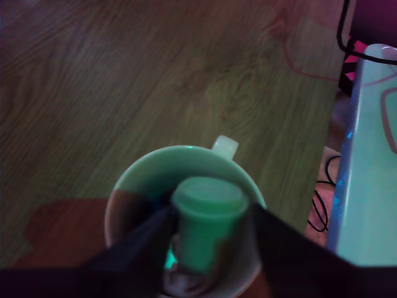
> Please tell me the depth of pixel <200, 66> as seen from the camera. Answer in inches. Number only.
11.7
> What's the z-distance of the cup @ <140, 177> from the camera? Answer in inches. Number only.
6.0
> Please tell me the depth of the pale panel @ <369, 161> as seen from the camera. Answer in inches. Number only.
10.7
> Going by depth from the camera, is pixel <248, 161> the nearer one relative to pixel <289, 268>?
no
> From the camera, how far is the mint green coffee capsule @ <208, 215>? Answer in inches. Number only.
4.8
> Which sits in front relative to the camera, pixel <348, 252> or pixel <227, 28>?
pixel <348, 252>
